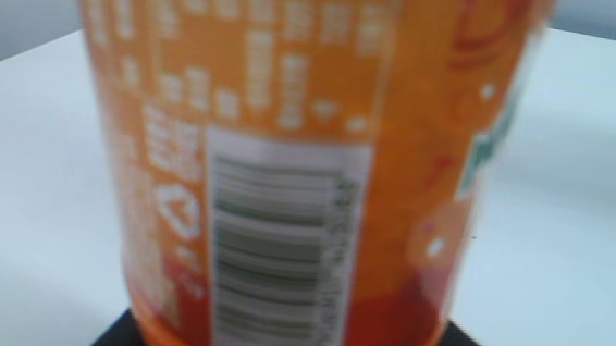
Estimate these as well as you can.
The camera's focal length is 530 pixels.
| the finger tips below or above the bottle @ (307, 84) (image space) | Below. |
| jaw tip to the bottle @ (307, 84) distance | 3.3 inches. |
